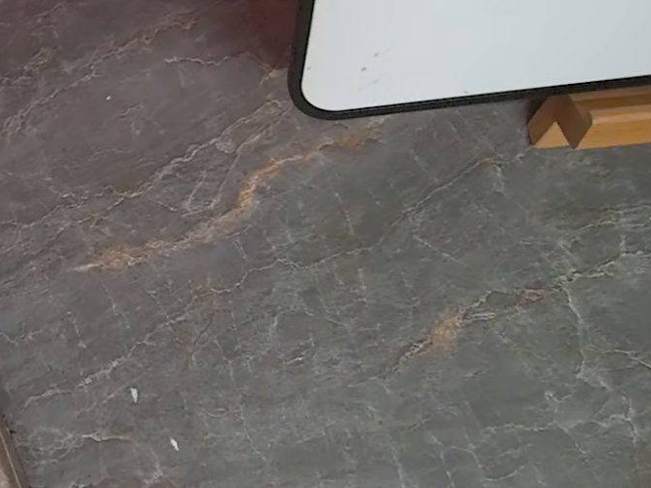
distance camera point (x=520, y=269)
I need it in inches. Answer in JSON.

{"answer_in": 15.2}

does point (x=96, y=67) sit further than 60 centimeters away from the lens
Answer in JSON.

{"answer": false}

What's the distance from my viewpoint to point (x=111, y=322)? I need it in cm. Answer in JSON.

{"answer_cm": 33.3}

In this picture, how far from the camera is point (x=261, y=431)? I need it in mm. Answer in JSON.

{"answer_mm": 344}

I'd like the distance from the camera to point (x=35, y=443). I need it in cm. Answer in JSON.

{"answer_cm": 31.6}

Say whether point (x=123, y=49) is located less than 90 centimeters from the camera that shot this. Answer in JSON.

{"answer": true}

